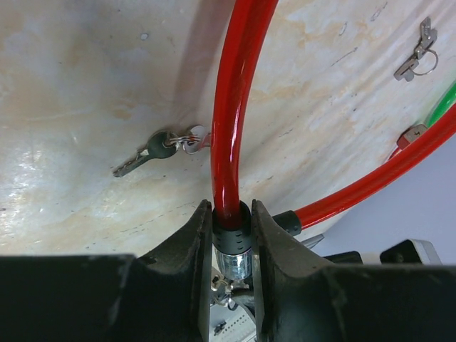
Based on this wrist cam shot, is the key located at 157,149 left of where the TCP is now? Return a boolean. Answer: True
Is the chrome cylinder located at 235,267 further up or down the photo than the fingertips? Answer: Down
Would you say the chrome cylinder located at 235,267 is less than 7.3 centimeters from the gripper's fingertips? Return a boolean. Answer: True
